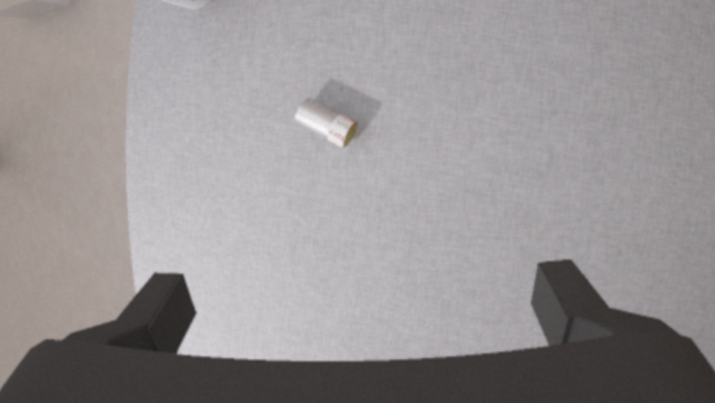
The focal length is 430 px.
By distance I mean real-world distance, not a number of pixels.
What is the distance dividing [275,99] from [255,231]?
0.449 ft

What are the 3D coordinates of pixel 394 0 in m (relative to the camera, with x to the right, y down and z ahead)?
(0.030, -0.176, 0.349)

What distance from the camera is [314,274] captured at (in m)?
0.43

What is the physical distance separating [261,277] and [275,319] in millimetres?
50

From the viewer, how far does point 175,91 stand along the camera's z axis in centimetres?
43.8

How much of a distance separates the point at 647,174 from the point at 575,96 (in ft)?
0.31

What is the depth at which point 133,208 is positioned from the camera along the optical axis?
19.37 inches

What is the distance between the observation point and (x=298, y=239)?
0.42 metres

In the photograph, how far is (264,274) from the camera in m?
0.45

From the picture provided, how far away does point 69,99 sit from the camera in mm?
1608

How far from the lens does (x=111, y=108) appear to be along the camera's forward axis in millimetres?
1523

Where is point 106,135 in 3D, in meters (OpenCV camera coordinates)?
(-1.035, -0.257, 1.556)

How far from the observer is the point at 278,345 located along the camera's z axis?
0.46 m
